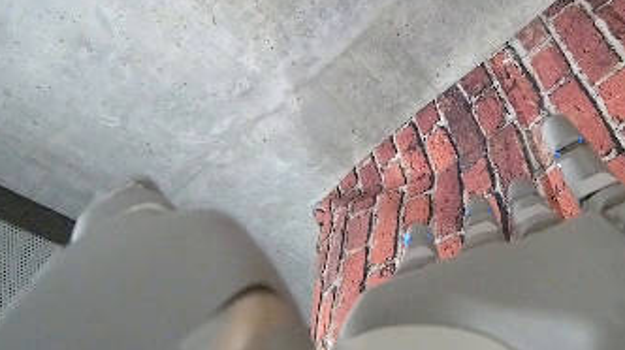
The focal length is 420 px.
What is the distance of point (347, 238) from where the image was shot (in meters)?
0.885

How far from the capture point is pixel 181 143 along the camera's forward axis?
1.179m

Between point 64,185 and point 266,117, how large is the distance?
577mm

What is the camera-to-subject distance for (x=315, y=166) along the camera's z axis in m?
1.174

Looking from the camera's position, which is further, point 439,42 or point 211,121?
point 211,121

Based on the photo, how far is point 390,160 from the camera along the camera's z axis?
969 millimetres

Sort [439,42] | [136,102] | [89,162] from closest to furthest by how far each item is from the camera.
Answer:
[439,42] < [136,102] < [89,162]

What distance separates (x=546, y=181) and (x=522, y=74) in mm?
237

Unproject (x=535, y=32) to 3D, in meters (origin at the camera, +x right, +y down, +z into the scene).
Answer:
(0.434, -0.257, 0.731)

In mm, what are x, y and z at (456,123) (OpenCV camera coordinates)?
(302, -100, 832)

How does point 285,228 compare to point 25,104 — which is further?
point 285,228

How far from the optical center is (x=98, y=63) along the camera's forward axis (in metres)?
1.046

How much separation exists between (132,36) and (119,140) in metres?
0.284

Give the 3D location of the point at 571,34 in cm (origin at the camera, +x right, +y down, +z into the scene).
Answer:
(46.9, -23.6, 66.5)

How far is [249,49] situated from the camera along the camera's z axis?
3.208 feet

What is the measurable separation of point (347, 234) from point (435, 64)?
0.409 metres

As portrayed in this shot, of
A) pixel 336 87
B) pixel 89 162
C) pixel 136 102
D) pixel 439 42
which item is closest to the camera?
pixel 439 42

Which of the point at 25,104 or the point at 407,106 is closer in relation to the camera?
the point at 407,106

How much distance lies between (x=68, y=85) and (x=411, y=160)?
78.1cm

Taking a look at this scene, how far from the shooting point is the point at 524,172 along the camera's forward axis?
63.9 centimetres

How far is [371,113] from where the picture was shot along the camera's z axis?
1037 mm

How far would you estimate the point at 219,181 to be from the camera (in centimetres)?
125.3

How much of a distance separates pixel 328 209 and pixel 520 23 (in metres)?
0.602
